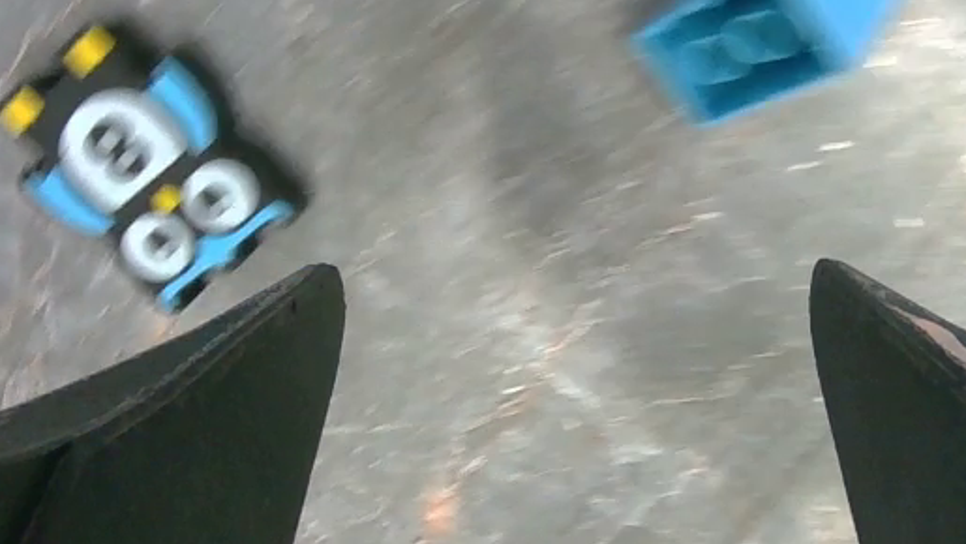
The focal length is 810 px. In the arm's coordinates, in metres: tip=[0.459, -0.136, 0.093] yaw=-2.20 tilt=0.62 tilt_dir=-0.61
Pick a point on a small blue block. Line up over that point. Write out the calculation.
Small blue block: pixel (771, 27)
Where the gripper would land: (577, 170)
Gap right in the image ≈ 0.047 m
Gap up in the image ≈ 0.041 m
Image right, in the arm's axes = (cos(yaw), sin(yaw)) = (cos(-2.20), sin(-2.20)) = (-0.589, -0.808)
Image up, in the arm's axes = (-sin(yaw), cos(yaw)) = (0.808, -0.589)
Move = gap right * image right + gap up * image up = 0.047 * (-0.589, -0.808) + 0.041 * (0.808, -0.589) = (0.005, -0.062) m
Goal = tip + move = (0.459, -0.136) + (0.005, -0.062) = (0.464, -0.198) m
Distance to move = sqrt(0.005^2 + (-0.062)^2) = 0.062 m
Already lined up (within 0.02 m)? 0.062 >= 0.02, so no
